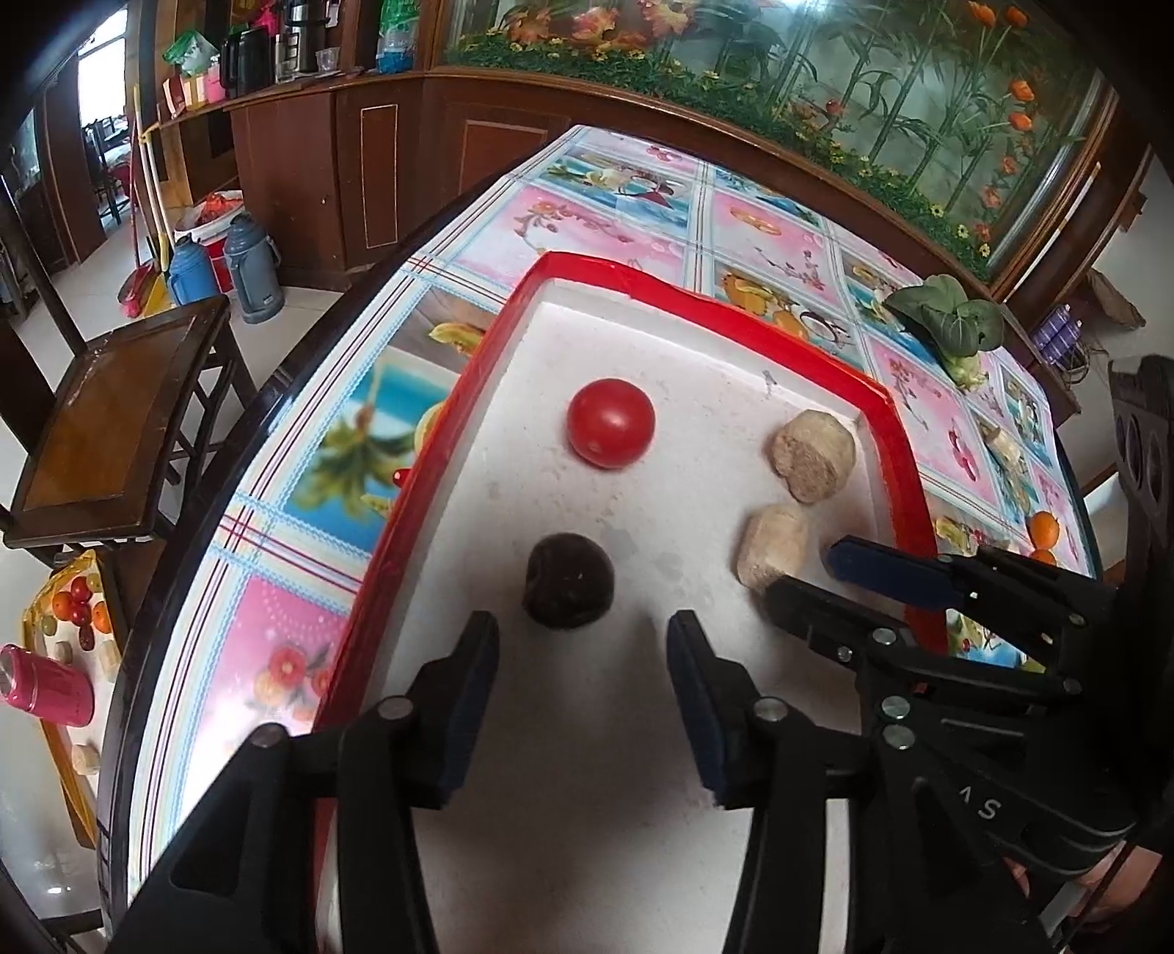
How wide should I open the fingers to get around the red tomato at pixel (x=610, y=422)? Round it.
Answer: 3 centimeters.
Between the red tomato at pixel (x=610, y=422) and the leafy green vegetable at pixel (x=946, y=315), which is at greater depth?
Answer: The leafy green vegetable.
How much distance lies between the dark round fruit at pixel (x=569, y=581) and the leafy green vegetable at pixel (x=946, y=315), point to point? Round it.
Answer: 43 centimeters.
